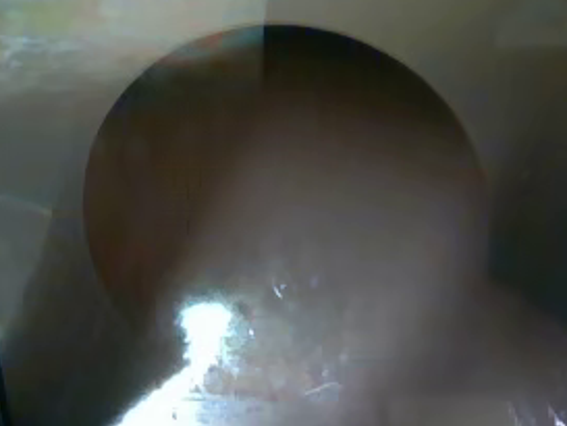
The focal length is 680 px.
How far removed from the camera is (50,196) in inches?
3.30

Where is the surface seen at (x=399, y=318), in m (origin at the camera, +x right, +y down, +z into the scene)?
(0.015, 0.013, 0.085)

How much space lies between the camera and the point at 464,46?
7.3 centimetres

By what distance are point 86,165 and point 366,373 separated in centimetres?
4.4

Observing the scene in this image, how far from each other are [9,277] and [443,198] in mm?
56

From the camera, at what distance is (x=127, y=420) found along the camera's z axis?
0.312 feet

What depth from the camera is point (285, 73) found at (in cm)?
7.6

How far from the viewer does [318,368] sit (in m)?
0.089

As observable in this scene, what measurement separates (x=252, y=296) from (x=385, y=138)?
1.04 inches

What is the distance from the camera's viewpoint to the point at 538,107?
75mm

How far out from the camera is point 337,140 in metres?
0.078

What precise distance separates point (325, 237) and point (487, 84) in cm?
2.6

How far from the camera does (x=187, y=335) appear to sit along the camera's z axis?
0.294ft

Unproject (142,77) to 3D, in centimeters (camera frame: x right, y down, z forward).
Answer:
(-1.6, -1.6, 7.8)

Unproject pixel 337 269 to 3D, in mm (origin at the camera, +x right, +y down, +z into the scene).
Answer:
(7, 7, 84)

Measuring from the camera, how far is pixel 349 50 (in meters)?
0.075

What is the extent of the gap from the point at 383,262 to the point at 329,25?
29mm
